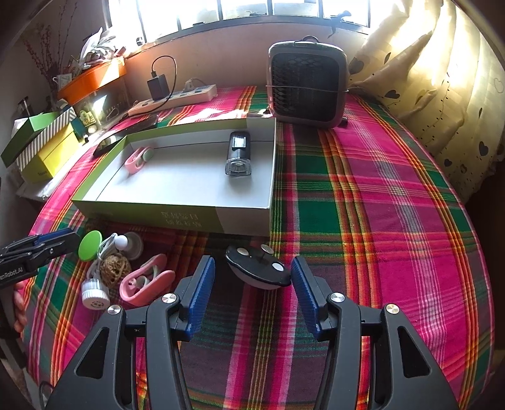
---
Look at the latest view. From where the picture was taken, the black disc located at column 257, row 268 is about 0.118m away.
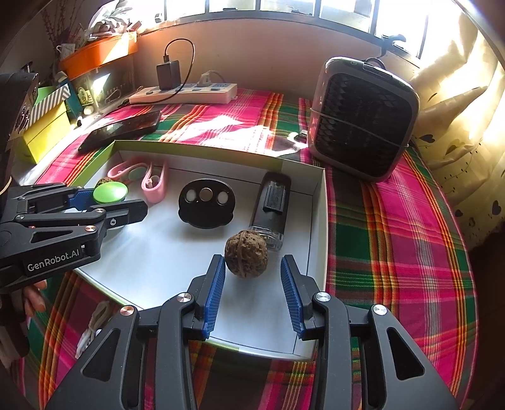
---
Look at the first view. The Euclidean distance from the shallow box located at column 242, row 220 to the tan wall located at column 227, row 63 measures 0.536m.
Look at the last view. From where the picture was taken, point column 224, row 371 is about 0.092m away.
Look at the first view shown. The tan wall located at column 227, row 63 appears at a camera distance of 0.443m.
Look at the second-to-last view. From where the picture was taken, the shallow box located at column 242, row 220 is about 0.140m away.
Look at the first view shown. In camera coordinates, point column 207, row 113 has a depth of 0.339m.
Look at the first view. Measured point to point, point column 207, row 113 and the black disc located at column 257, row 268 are 0.329m apart.
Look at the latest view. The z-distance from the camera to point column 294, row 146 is 0.241m.
